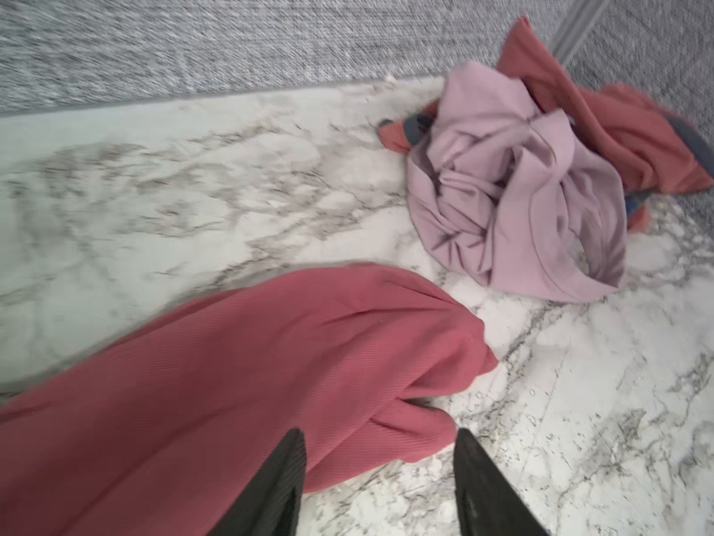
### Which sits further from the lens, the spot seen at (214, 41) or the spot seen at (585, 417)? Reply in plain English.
Of the spot seen at (585, 417) and the spot seen at (214, 41), the camera is farther from the spot seen at (214, 41).

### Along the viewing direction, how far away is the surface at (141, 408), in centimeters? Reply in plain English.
Looking through the camera, the surface at (141, 408) is about 20.1 centimeters away.

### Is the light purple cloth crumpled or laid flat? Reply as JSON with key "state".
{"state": "crumpled"}

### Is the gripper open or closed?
Open

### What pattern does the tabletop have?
White marble with grey veins

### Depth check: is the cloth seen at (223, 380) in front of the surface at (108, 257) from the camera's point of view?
Yep.

